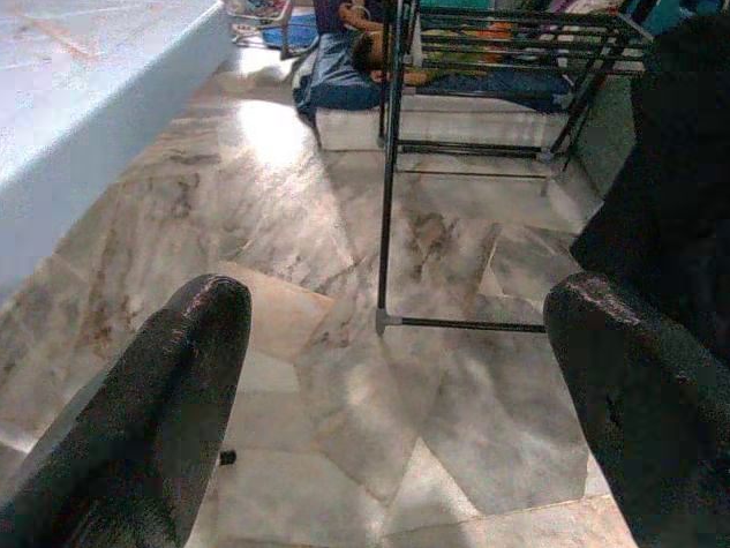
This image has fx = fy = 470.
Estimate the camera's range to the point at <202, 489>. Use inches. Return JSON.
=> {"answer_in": 3.2}
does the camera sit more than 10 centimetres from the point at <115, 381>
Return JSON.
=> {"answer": false}
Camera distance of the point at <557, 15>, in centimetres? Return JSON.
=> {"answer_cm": 104.7}
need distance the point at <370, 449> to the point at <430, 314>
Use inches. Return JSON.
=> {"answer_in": 14.0}
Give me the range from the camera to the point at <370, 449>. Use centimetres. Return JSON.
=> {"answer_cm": 85.3}
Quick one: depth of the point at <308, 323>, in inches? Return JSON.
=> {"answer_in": 41.7}
